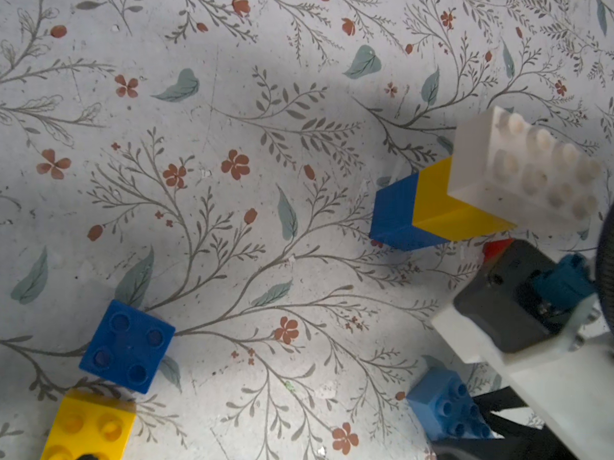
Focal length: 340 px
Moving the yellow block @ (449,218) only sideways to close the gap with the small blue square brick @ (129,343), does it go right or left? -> Left.
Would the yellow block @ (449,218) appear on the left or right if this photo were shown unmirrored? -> Right.
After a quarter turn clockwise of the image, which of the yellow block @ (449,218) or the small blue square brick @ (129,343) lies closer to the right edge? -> The yellow block.
